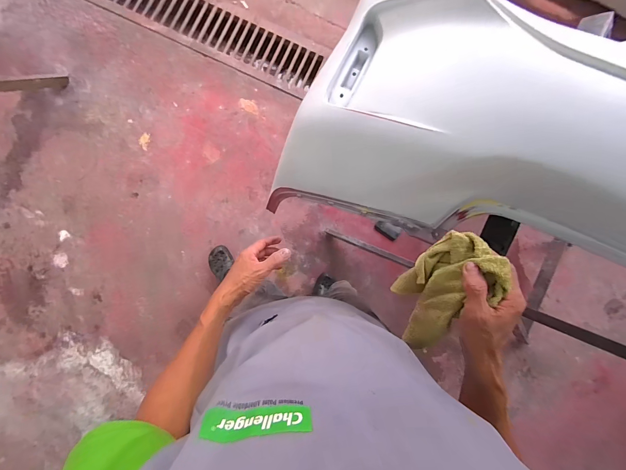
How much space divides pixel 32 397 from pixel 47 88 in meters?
1.453

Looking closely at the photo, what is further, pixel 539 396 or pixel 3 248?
pixel 539 396

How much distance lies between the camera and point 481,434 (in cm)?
28.6

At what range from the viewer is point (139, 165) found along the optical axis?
1411 millimetres

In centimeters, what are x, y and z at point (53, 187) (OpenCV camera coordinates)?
(-123.2, -22.5, 137.1)

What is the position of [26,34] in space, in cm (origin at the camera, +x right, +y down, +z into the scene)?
(-141.7, -98.7, 142.3)

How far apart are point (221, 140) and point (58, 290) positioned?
1.050 meters

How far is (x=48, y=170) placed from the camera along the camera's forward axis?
138.5 centimetres

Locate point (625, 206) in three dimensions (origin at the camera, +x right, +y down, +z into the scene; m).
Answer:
(0.549, -0.050, 0.507)

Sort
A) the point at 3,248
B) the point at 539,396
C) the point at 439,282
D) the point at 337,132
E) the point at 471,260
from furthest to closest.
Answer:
the point at 539,396, the point at 3,248, the point at 337,132, the point at 439,282, the point at 471,260

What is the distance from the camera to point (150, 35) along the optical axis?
1.450 metres

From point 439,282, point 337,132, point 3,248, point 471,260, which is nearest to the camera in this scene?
point 471,260

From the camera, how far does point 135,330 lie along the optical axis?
4.506ft

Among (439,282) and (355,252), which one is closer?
(439,282)

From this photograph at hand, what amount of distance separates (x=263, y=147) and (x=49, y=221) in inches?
42.24

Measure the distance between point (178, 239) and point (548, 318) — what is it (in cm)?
148.9

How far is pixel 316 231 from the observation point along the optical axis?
4.866 ft

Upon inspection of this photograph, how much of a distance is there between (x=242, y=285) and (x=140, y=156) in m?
1.257

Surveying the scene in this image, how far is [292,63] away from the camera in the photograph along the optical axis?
1.547 metres

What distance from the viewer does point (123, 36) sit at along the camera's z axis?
1457mm

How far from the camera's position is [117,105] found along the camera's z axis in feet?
4.679

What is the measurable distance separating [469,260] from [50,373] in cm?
183.8

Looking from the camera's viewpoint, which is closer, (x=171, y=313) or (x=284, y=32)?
(x=171, y=313)
